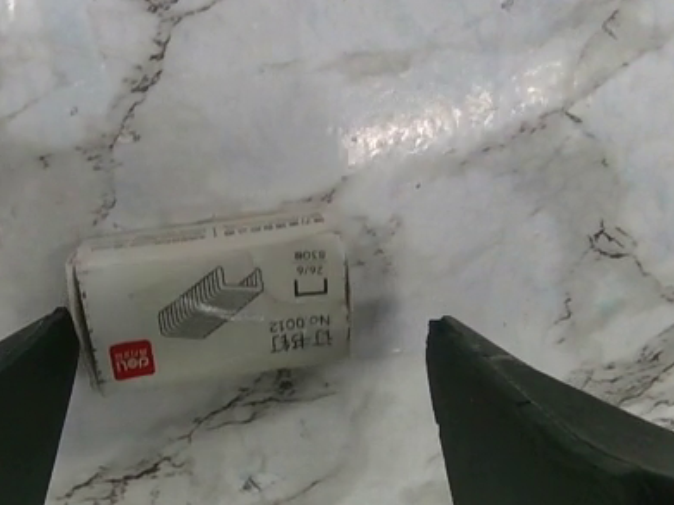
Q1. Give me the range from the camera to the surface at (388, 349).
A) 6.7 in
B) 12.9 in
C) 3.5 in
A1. A

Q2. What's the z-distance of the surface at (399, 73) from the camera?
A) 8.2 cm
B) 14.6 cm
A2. B

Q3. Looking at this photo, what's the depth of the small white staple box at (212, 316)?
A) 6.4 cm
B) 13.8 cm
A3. B

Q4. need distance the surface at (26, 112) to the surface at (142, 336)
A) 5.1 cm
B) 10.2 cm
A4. A

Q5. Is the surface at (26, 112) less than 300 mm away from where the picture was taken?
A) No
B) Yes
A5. B

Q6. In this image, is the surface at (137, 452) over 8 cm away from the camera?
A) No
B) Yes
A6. B

